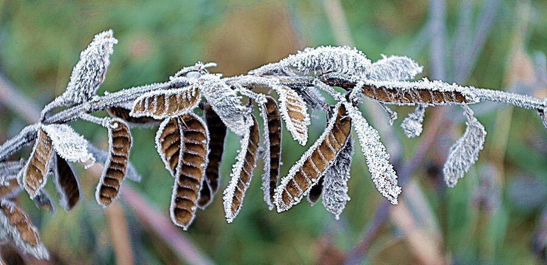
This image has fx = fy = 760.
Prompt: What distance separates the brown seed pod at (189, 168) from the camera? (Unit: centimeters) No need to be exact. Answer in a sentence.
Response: In this image, the depth of the brown seed pod at (189, 168) is roughly 32 cm.

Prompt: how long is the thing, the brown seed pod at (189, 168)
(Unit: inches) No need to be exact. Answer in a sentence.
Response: Physically, the brown seed pod at (189, 168) is about 2 in in length.

